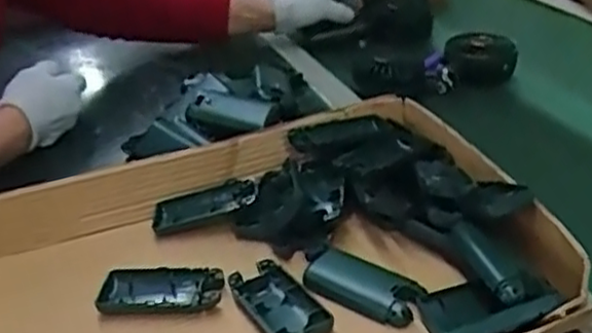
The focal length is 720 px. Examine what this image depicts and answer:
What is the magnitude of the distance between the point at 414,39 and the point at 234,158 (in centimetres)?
49.3

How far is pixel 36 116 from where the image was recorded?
885mm

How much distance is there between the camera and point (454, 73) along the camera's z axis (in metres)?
0.857

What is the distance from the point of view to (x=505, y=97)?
35.20 inches

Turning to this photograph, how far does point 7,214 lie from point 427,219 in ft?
1.144

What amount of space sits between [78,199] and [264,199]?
16.2 cm

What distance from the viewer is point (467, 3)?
1.096 m

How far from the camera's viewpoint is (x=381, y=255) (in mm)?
559

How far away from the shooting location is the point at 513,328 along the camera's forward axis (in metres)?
0.442

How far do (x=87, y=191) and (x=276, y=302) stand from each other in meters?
0.200

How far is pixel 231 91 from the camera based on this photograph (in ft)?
2.467

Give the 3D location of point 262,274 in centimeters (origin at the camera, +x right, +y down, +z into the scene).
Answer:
(-2.6, 8.4, 55.2)

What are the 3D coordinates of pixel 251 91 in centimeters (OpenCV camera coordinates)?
(-4.7, -7.8, 75.3)

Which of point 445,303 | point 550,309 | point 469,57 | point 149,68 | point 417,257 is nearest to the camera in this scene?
point 550,309

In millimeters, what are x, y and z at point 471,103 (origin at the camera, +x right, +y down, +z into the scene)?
(219, -79, 890)

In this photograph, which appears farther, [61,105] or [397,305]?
[61,105]

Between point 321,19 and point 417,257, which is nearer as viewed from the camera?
point 417,257

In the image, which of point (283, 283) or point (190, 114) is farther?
point (190, 114)

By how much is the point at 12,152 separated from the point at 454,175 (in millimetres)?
462

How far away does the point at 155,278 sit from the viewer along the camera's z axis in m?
0.578

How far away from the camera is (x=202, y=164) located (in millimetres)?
658

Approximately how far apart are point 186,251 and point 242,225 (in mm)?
53

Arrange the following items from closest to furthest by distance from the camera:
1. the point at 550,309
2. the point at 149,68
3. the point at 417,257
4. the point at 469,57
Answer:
the point at 550,309 → the point at 417,257 → the point at 469,57 → the point at 149,68
